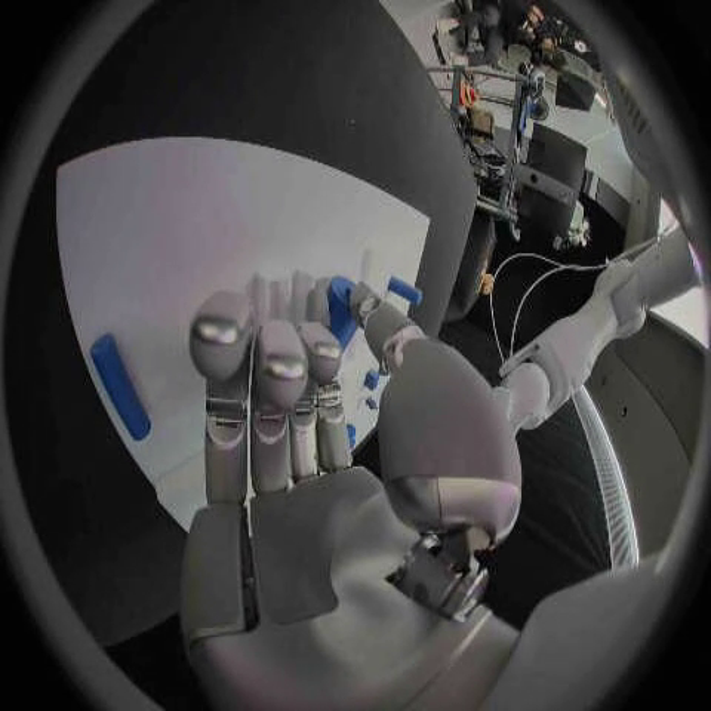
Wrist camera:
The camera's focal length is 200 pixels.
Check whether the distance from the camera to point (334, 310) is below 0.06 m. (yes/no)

No

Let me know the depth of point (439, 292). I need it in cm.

47.9 cm

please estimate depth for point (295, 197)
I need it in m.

0.113 m

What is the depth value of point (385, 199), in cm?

17.7 cm

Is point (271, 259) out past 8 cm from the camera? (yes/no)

Yes

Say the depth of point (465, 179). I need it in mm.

345 mm

